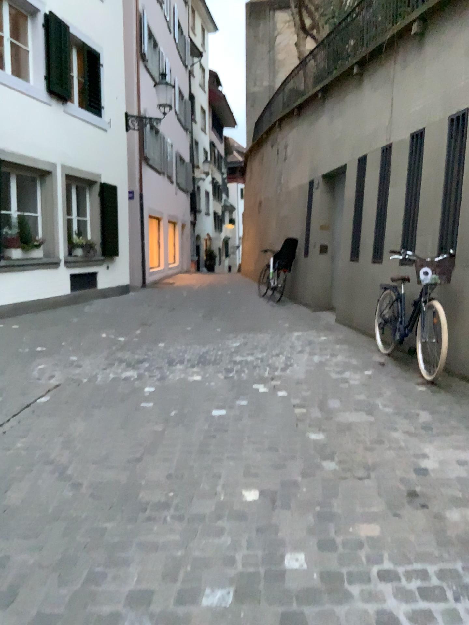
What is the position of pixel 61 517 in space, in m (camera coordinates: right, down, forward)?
(-0.84, 1.03, 2.54)

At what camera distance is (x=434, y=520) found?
7.98 feet

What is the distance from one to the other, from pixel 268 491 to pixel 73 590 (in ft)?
3.68

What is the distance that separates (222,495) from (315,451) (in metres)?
0.79

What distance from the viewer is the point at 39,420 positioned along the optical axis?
405cm

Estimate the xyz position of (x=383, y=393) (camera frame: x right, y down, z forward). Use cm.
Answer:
(129, 75, 451)

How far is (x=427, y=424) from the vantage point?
3.70m

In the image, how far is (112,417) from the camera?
405 cm

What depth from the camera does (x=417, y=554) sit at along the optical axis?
7.12 feet

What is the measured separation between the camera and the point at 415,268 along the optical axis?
4.89m

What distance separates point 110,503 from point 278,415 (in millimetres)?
1666

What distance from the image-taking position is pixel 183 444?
11.3ft

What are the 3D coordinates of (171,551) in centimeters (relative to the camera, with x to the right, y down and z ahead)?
(-27, 105, 223)

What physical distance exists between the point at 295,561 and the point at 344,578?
21 centimetres

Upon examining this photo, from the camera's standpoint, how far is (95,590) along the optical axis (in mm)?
1981

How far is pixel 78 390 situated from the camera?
188 inches
